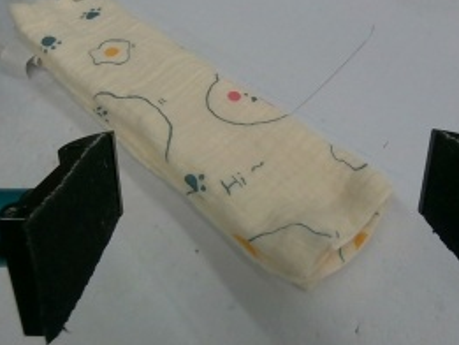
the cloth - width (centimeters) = 6.9
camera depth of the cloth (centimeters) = 18.4
